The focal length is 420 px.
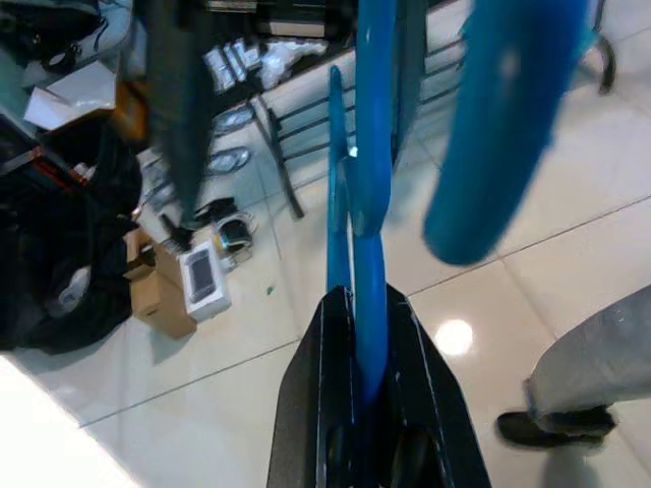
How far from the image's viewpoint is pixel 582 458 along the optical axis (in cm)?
77.2

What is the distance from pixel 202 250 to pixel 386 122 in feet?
4.255

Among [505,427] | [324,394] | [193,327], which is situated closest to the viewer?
[324,394]

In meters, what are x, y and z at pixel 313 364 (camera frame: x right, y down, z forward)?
(-0.002, 0.021, 0.072)

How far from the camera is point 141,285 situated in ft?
3.732

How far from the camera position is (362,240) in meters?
0.078

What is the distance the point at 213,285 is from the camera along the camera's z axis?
1218mm

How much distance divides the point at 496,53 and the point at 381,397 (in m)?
0.059

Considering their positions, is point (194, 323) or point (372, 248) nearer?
point (372, 248)

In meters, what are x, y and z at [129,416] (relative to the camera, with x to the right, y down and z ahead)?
(-0.544, 0.472, 1.138)

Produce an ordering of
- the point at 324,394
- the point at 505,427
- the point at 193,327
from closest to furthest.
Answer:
the point at 324,394
the point at 505,427
the point at 193,327

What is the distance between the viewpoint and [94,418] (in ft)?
3.831

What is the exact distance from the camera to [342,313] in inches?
3.30

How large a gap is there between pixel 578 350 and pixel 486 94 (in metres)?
0.494

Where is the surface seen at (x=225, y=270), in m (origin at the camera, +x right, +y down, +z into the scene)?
(-0.318, 0.080, 1.293)

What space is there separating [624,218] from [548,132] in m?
1.140

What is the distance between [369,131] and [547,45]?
0.097 feet

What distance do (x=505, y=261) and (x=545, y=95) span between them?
3.482 ft

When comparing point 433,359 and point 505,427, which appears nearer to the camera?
point 433,359

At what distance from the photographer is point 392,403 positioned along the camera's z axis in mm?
67

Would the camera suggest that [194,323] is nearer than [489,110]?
No

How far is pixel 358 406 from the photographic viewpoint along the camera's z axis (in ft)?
0.221

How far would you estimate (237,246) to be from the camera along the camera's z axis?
1.307 metres
